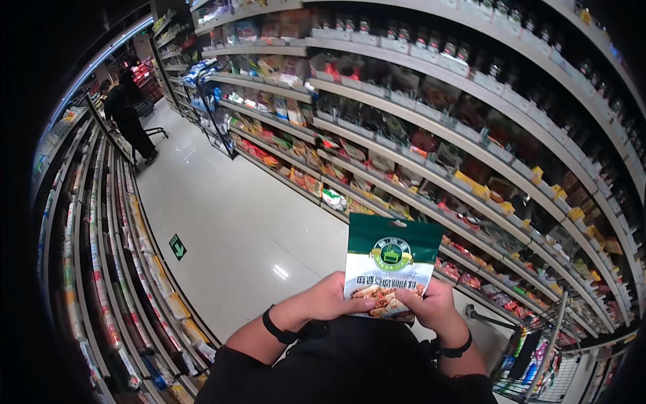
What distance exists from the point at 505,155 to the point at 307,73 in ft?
3.153

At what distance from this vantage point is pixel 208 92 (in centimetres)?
135.6

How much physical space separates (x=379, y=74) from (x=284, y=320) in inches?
31.89

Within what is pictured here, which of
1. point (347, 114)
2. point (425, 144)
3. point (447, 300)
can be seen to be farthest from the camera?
point (347, 114)

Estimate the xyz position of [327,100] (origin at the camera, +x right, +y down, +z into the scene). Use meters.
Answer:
(-0.092, -0.544, 0.928)

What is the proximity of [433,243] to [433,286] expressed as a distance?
0.068m

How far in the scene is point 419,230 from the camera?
26.6cm

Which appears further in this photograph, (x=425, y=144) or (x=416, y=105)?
(x=425, y=144)

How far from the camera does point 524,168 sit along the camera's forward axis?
513mm

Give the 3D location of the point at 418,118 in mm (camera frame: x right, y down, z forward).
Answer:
(262, -327, 661)

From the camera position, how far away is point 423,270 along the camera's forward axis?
269 millimetres

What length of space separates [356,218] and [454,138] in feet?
1.876

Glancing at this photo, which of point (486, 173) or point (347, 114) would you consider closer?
point (486, 173)

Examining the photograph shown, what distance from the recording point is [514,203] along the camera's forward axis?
2.537ft

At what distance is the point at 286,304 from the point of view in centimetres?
29.2

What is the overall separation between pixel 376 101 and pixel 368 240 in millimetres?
617

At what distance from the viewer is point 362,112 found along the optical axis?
0.881 meters

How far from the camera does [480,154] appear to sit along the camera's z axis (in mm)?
595

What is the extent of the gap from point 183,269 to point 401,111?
199.5cm

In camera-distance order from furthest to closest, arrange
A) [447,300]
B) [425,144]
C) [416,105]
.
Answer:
1. [425,144]
2. [416,105]
3. [447,300]

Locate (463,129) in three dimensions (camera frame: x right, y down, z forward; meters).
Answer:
(0.395, -0.270, 0.579)

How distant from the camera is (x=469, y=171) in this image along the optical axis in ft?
2.354
